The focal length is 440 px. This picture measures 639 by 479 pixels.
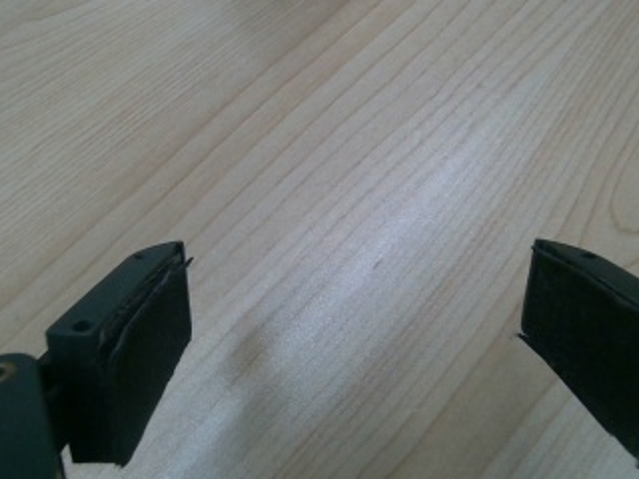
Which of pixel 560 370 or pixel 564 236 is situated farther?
pixel 564 236

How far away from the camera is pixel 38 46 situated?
0.181m

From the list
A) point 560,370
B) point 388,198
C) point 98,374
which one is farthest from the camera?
point 388,198

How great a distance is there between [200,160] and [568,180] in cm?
12.7

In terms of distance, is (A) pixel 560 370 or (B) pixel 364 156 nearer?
(A) pixel 560 370

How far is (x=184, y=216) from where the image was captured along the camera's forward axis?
0.489 ft

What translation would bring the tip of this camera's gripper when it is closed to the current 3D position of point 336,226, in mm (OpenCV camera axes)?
(-2, -12, 31)

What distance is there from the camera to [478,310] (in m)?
0.132

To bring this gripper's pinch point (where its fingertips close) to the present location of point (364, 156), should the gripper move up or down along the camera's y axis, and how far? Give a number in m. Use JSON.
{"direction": "up", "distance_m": 0.037}

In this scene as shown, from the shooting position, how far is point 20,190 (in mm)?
156

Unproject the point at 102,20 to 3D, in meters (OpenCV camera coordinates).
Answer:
(-0.094, -0.095, 0.184)

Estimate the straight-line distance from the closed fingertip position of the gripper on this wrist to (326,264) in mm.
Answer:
27

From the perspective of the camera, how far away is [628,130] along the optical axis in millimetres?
151

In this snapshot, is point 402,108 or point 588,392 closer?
point 588,392

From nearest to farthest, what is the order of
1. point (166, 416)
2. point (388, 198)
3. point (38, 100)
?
point (166, 416)
point (388, 198)
point (38, 100)

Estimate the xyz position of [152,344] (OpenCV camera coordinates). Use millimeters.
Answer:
(-30, 19, 77)

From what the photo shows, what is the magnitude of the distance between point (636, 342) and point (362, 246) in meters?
0.083

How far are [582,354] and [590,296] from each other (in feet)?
0.037

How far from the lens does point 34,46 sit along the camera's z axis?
0.181 metres

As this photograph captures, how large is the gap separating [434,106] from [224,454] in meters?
0.134

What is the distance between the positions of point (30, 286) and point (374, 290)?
0.376ft

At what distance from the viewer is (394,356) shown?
12.9 centimetres

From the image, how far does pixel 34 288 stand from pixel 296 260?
0.089 meters

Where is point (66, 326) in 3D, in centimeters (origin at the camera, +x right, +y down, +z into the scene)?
(-3.7, 1.3, 6.3)

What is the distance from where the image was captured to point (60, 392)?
6.2cm

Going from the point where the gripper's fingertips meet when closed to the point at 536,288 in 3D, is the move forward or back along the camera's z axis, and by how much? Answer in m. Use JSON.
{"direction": "back", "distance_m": 0.022}

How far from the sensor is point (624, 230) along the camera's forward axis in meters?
0.139
